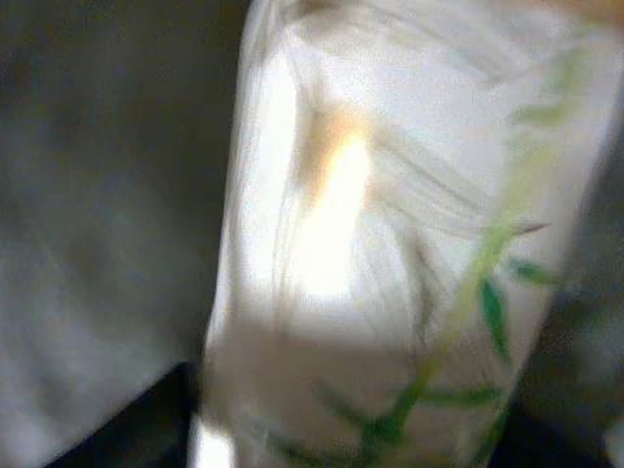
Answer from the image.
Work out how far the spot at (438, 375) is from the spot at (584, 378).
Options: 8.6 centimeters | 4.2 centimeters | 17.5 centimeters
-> 4.2 centimeters
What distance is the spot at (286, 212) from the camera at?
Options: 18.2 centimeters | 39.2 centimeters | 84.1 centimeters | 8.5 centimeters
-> 8.5 centimeters
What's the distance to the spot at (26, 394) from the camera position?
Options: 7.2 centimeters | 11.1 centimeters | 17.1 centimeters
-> 11.1 centimeters
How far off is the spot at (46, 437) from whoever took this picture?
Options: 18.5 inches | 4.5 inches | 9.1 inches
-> 4.5 inches
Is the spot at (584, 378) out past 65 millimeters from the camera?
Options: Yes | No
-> Yes
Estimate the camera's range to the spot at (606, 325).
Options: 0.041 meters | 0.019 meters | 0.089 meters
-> 0.089 meters
